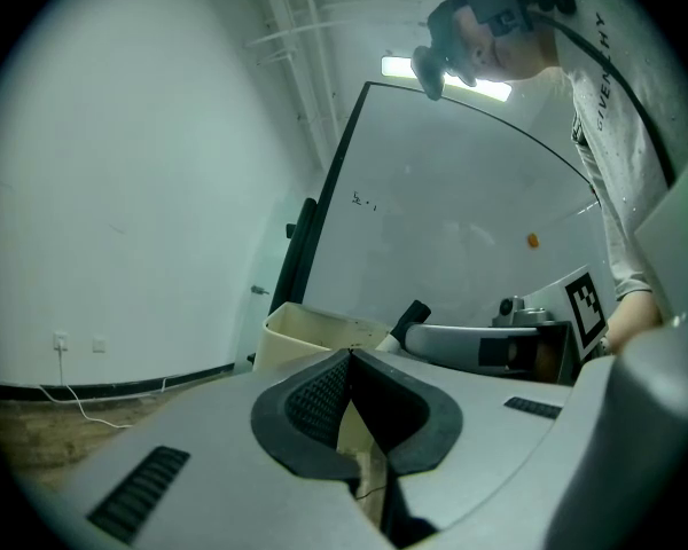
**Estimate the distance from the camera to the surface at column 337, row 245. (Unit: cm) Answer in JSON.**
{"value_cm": 26.0}

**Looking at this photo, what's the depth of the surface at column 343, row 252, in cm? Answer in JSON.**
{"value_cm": 25.7}

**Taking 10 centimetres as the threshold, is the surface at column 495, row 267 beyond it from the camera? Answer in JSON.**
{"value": true}

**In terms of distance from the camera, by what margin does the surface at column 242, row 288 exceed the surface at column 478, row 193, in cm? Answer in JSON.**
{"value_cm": 148.1}

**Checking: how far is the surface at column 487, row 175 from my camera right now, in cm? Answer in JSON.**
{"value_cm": 29.1}

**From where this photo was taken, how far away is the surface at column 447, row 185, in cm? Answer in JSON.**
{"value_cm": 28.4}

